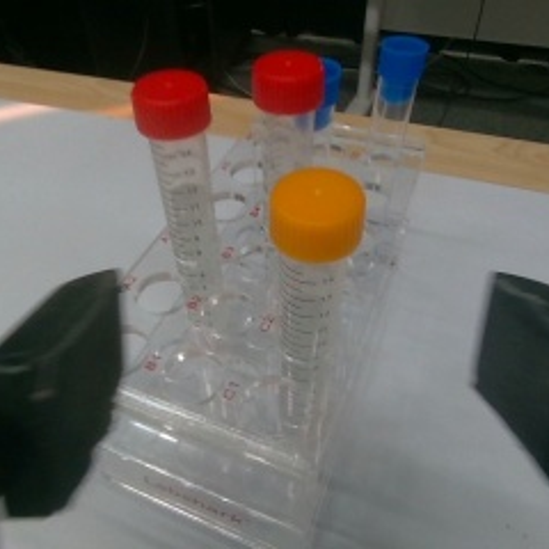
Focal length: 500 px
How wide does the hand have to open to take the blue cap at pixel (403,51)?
My estimate is 15 mm.
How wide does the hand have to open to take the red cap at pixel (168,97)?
My estimate is 20 mm.
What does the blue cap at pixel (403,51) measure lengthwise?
About 21 mm.
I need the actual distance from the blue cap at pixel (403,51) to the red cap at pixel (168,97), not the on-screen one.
Approximately 89 mm.
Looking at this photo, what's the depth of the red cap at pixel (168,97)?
It's roughly 129 mm from the lens.
